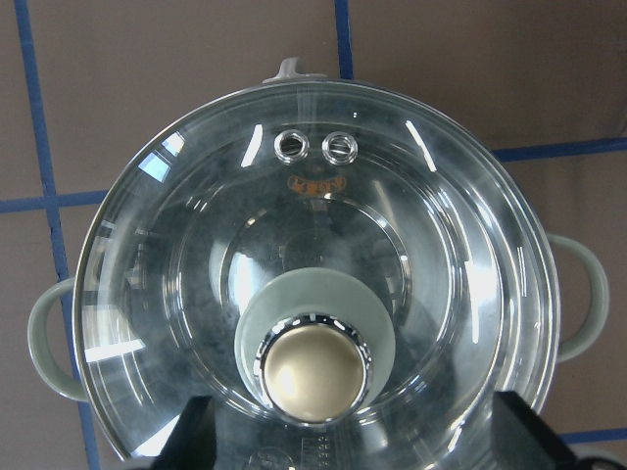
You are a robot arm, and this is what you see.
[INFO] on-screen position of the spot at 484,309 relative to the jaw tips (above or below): above
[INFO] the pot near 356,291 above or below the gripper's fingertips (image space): above
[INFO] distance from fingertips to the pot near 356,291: 5 centimeters
